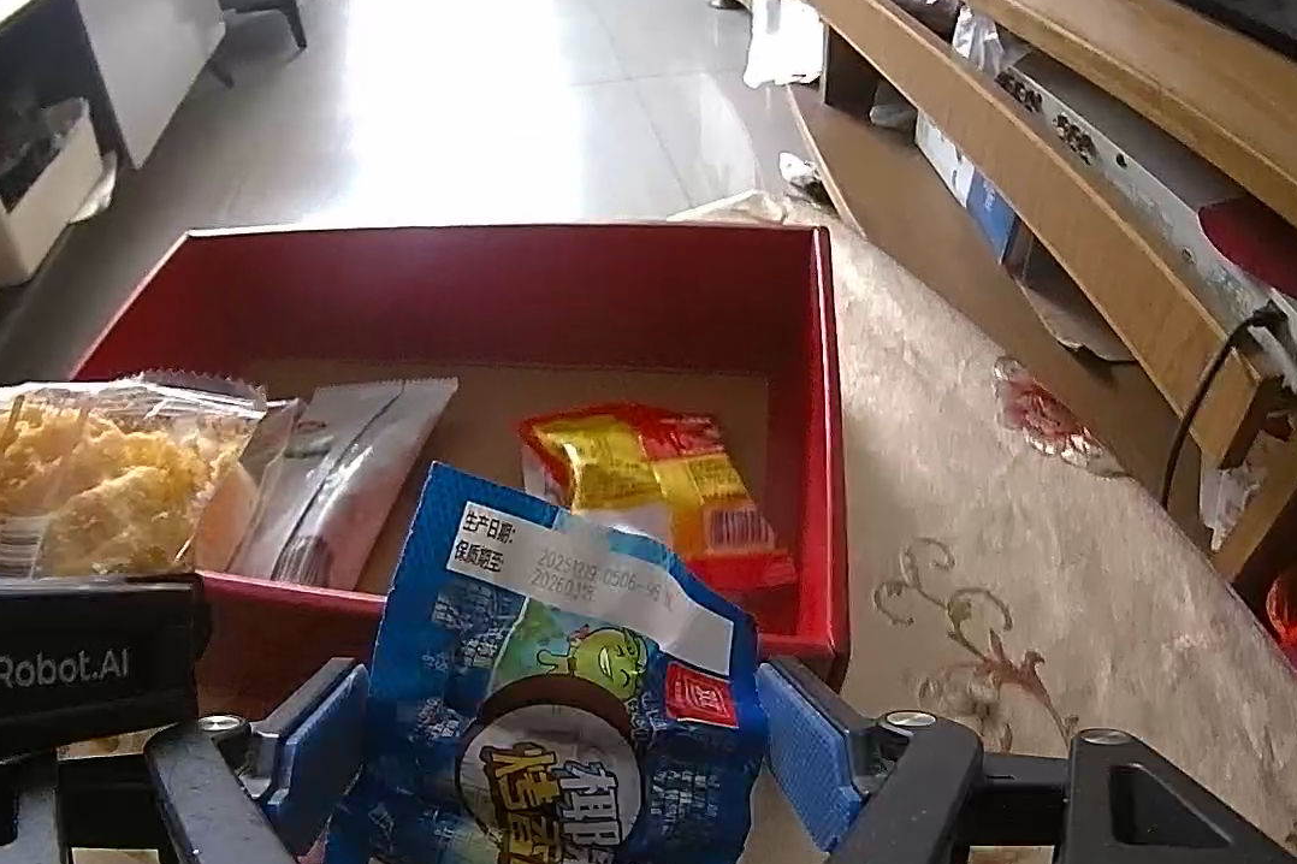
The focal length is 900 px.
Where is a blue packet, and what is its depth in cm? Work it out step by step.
Position in the image: (567, 720)
Edge pixels: (369, 691), (750, 788)
Apparent size = sqrt((750 - 369)^2 + (788 - 691)^2) = 393 px
Actual size ≈ 5.6 cm
Depth = focal length * actual size / apparent size = 900 * 5.6 / 393 = 12.8 cm
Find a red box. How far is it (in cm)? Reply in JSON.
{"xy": [714, 318], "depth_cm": 33.9}
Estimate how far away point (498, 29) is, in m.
1.48
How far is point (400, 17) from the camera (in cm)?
160.9
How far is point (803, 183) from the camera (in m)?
0.96
